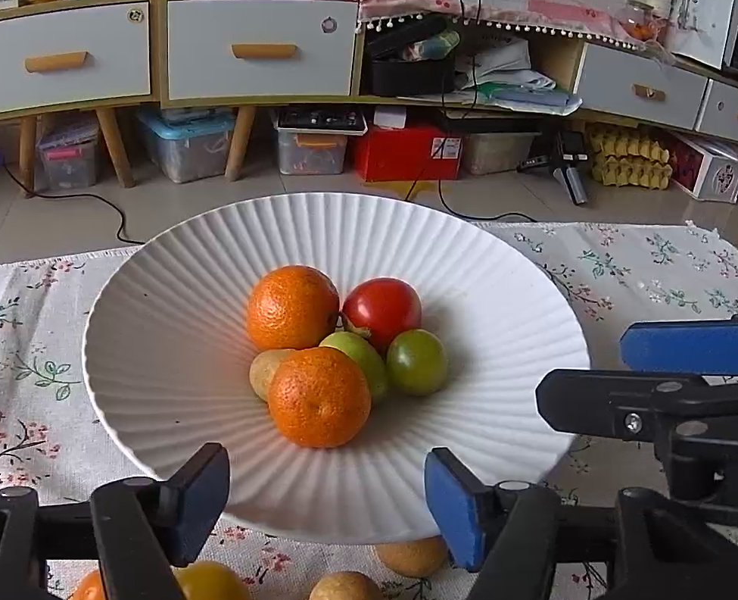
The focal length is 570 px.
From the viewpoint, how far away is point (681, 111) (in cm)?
130.8

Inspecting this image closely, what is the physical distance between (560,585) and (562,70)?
4.125ft

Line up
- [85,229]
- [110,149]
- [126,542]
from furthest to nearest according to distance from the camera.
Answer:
[110,149], [85,229], [126,542]

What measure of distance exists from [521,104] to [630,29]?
0.451 meters

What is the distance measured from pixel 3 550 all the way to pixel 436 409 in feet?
0.601

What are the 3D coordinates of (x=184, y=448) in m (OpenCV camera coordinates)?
(-0.062, 0.049, 0.178)

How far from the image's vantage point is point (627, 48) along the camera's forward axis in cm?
115.4

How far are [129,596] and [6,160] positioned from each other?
3.972ft

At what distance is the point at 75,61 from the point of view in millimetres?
845

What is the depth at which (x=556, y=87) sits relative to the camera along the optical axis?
1.195 m

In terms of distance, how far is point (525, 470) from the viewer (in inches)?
6.93

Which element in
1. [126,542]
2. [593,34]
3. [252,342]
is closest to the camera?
[126,542]

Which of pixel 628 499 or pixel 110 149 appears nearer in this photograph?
pixel 628 499

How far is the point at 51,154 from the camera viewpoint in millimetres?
978

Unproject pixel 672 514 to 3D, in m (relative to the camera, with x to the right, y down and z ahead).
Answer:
(0.053, 0.036, 0.082)

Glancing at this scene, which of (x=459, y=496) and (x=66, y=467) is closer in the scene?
(x=459, y=496)

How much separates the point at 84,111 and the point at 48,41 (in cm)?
19.4

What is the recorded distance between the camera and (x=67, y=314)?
269 millimetres

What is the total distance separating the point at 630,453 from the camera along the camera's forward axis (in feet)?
0.793

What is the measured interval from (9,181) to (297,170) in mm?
645

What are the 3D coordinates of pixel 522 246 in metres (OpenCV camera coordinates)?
(0.106, -0.037, 0.379)

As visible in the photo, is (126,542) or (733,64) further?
(733,64)

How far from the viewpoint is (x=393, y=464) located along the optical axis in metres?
0.195
